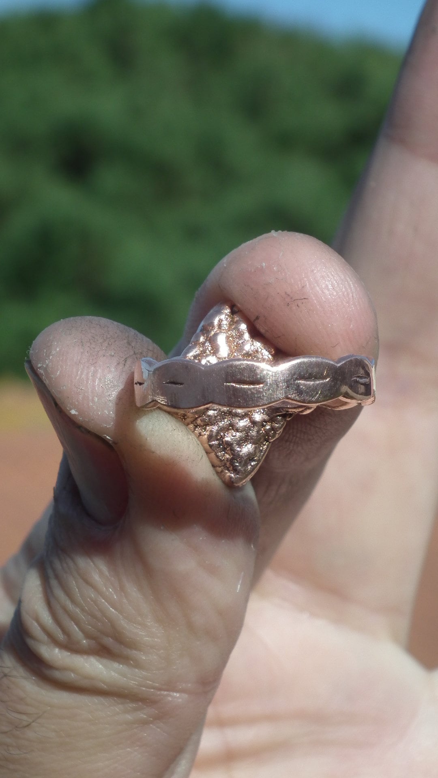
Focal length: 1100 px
How wide must the gripper open to fit around the rose gold colored ring near (246, 390)?
=> 2.1 cm
